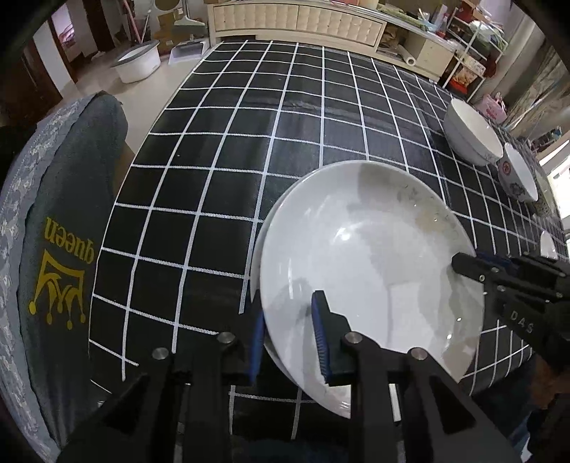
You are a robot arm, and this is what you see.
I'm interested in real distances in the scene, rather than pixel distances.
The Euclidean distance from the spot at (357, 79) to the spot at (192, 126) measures 25.7 centimetres.
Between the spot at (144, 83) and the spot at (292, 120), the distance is 138.6 centimetres.
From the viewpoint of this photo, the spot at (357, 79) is 26.4 centimetres away.
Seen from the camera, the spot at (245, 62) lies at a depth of 25.8 centimetres.
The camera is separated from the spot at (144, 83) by 86.5 centimetres.
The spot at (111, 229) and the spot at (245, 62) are 30.4 centimetres apart.
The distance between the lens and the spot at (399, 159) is 21.4 centimetres.
